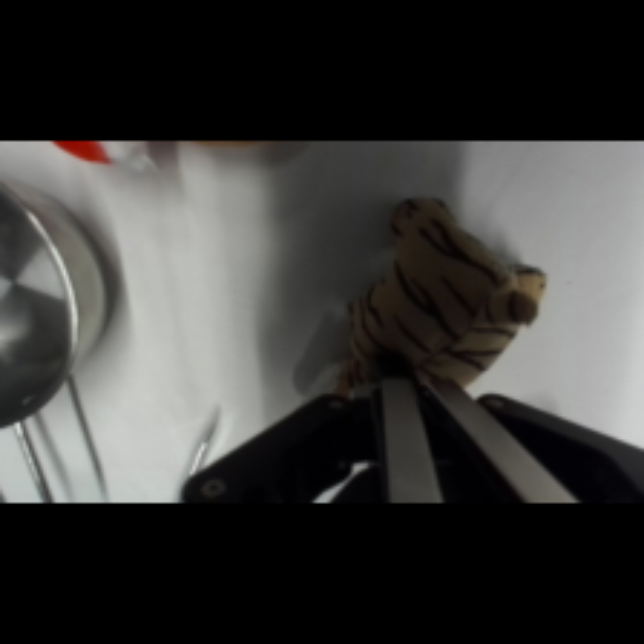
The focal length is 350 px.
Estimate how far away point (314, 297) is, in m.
0.205
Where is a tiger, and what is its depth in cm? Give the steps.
Position in the image: (447, 306)
Opposite edges: (371, 289), (501, 350)
Apparent span = √((501 − 371)² + (350 − 289)²) = 144 px
Actual span ≈ 6.5 cm
Distance = focal length × actual span / apparent span = 350 × 6.5 / 144 = 15.8 cm
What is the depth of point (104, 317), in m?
0.199
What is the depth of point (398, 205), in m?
0.193
